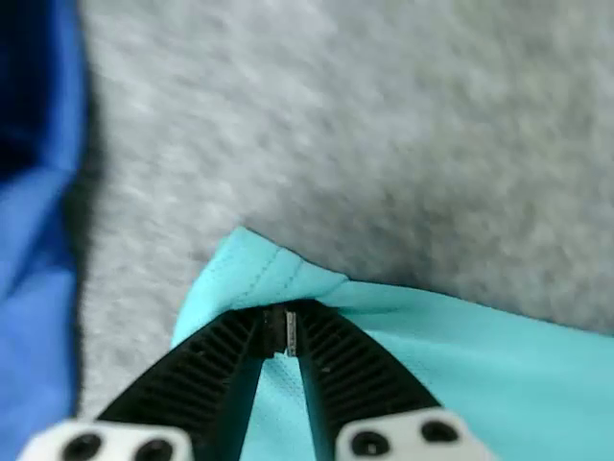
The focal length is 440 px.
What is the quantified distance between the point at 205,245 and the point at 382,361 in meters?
0.06

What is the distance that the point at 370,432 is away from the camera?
0.248 feet

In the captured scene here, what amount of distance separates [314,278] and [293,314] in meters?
0.01

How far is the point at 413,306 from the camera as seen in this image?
0.14 m

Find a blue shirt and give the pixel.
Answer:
[38,241]

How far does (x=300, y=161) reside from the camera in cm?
12.0

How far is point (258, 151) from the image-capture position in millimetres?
119

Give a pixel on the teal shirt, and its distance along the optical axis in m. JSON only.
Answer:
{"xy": [279, 274], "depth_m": 0.131}

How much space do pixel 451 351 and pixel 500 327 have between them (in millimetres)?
17

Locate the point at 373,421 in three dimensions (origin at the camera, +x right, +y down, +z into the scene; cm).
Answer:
(1.4, 3.5, 7.8)

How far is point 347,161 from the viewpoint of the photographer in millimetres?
119

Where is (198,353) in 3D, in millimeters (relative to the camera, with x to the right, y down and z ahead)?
(-22, 29, 99)

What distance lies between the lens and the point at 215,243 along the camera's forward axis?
0.13 metres

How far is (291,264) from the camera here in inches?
5.14

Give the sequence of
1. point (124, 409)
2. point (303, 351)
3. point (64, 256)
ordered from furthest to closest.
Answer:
point (64, 256), point (303, 351), point (124, 409)

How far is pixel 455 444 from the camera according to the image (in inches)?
2.88

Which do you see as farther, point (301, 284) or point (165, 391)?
point (301, 284)

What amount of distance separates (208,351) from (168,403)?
0.02 m

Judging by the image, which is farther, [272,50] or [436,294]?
[436,294]
